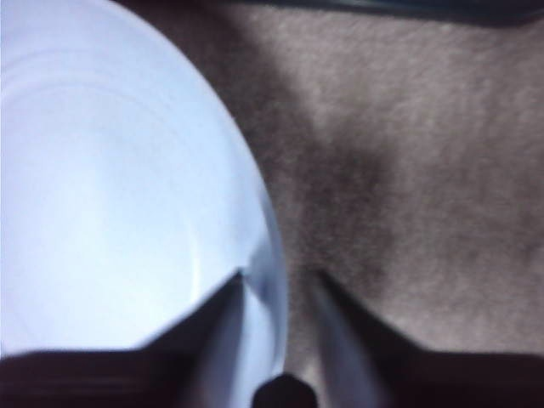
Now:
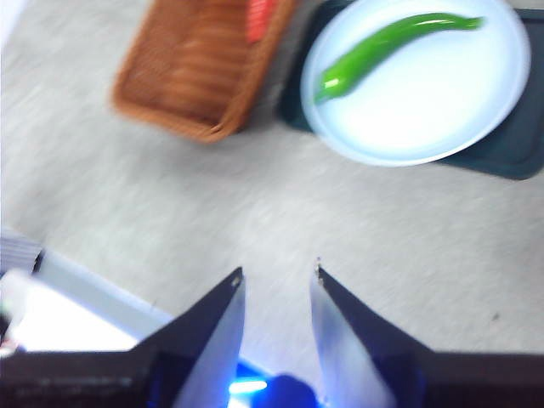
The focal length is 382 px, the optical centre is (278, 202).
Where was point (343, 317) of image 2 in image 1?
on the gripper
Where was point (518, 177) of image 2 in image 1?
[519, 19]
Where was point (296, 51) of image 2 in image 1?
out of view
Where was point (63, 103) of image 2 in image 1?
out of view
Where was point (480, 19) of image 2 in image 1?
out of view
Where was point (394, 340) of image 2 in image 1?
on the gripper
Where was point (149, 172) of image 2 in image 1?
out of view
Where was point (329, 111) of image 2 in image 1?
out of view
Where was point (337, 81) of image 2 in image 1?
out of view
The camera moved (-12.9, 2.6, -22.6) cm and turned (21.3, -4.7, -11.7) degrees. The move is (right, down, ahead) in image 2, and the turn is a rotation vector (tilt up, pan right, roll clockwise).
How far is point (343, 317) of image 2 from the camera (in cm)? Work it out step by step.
Same point in image 1: it moves with the camera, so can't triangulate
Depth: about 9.4 cm
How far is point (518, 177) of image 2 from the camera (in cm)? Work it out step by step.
Same point in image 1: (519, 19)
Lens distortion: small
Without the rotation = (519, 19) rotated by (-21.3, 4.7, 11.7) degrees = (562, 220)
Parallax in x = 562 - 518 = 44 px
Pixels from centre = 562 - 278 = 284 px
Depth = (focal length * move right - pixels from centre * move ahead) / parallax = (382 * (-12.9) - 284 * (-22.6)) / 44 = (-4927.8 - (-6418.4)) / 44 = 1490.6 / 44 = 33.9 cm
